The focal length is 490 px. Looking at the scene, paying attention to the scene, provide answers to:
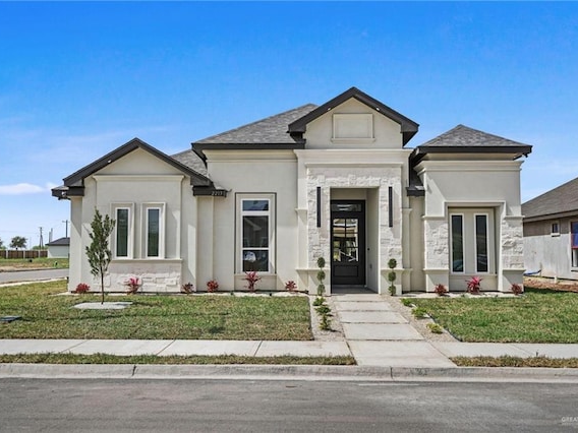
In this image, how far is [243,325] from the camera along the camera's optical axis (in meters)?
10.3

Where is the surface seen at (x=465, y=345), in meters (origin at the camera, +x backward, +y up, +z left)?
(-8.89, -2.36, -3.23)

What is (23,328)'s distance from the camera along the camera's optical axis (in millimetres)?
10026

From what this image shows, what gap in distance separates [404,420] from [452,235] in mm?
11412

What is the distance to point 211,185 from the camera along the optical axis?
15.6m

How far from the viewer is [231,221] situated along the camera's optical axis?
15.9m

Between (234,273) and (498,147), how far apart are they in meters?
9.33

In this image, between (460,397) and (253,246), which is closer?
(460,397)

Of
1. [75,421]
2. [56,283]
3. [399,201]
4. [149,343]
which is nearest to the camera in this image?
[75,421]

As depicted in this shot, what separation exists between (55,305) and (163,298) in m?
2.81

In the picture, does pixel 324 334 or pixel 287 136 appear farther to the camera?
pixel 287 136

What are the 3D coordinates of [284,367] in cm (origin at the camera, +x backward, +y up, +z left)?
(-735, -228, 7)

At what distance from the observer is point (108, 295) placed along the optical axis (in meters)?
15.1

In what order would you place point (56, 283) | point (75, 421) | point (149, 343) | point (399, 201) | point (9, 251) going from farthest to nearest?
1. point (9, 251)
2. point (56, 283)
3. point (399, 201)
4. point (149, 343)
5. point (75, 421)

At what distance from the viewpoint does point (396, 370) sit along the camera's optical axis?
7.35 metres

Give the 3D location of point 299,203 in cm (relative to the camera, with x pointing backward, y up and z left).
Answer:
(-1557, 41, -34)

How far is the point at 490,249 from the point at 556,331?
250 inches

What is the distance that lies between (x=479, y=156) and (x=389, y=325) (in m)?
7.67

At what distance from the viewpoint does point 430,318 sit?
11.3 meters

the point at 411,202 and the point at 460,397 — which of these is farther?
the point at 411,202

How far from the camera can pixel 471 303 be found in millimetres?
13253

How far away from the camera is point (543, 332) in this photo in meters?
9.63

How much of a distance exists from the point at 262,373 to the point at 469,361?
10.7 feet
